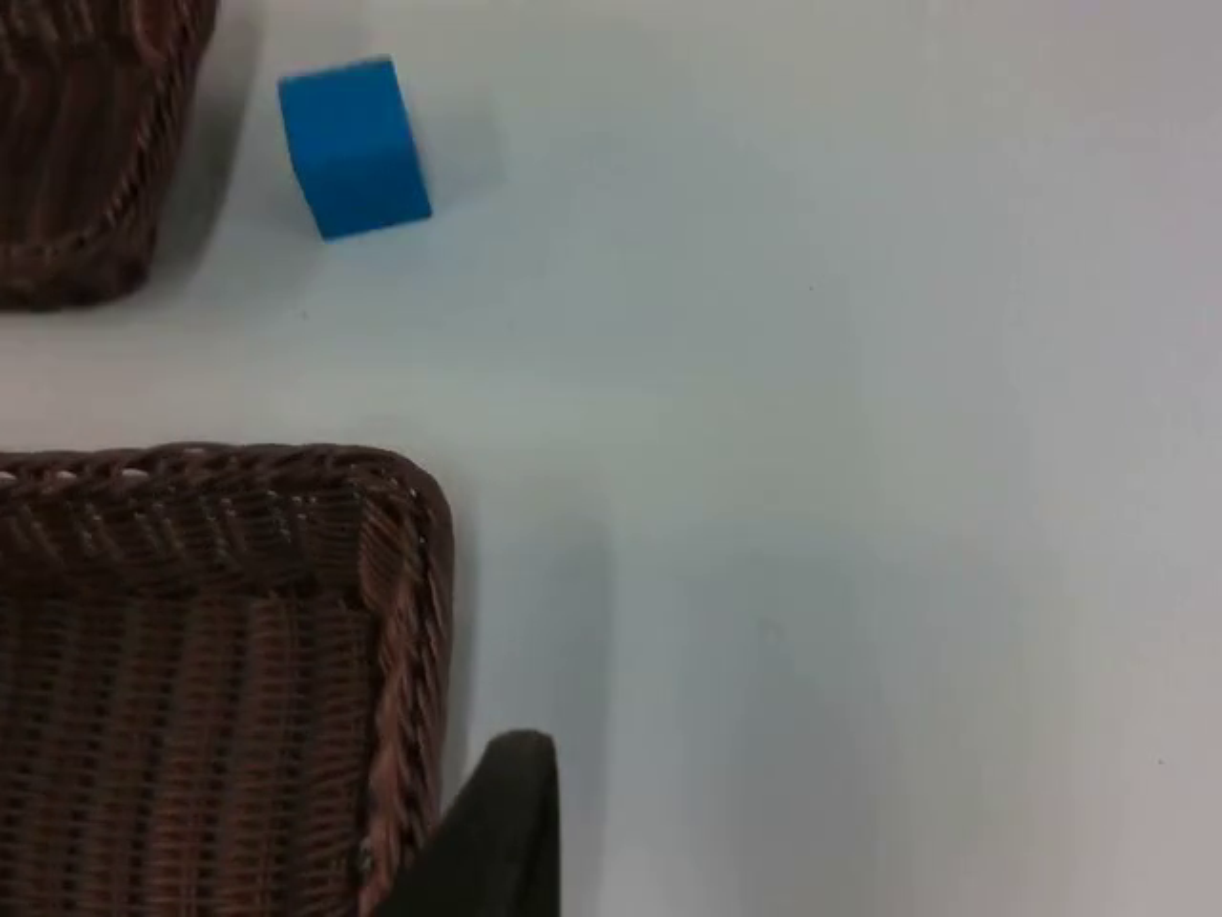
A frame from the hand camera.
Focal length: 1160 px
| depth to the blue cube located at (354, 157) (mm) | 471 |
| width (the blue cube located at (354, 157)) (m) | 0.049 |
